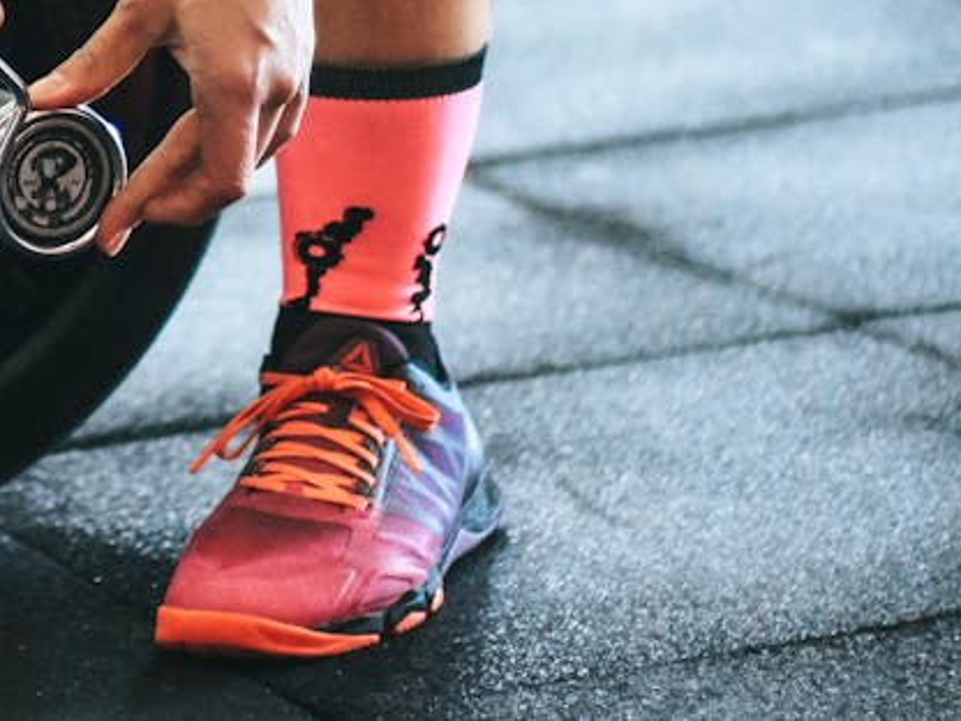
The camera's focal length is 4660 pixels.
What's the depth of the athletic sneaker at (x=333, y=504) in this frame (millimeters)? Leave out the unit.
2108
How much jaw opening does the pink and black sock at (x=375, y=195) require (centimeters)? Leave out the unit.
8.1
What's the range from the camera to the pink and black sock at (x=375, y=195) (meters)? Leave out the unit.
2.146
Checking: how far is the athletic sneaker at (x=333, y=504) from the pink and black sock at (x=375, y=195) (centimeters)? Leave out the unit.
14.6
